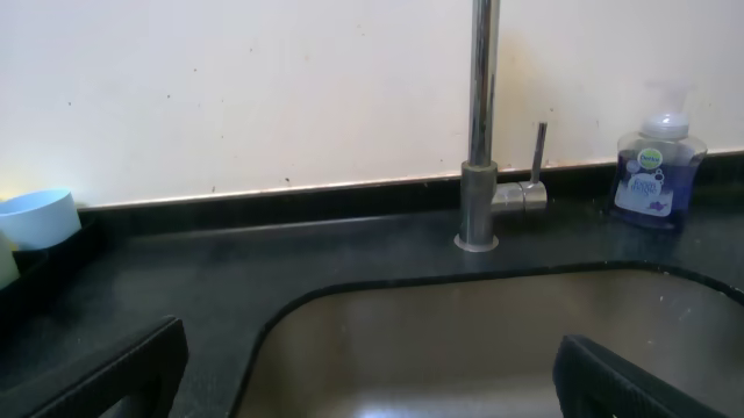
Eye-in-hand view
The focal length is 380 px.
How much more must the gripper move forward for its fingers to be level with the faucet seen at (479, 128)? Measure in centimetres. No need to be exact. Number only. 30
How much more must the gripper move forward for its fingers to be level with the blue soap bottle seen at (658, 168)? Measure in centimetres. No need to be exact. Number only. 32
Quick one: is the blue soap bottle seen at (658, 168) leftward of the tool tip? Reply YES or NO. NO.
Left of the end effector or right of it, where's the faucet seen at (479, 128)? right
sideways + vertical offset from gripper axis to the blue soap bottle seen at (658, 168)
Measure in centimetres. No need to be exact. 31 to the right, 8 down
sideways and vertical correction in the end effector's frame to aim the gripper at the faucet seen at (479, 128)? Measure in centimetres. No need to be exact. 10 to the right, 3 down
